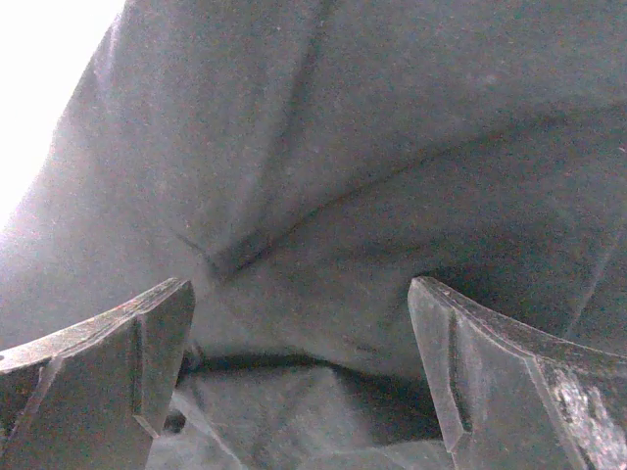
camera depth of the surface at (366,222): 144 mm.
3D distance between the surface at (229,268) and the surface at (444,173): 94 mm.
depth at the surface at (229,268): 167 mm.
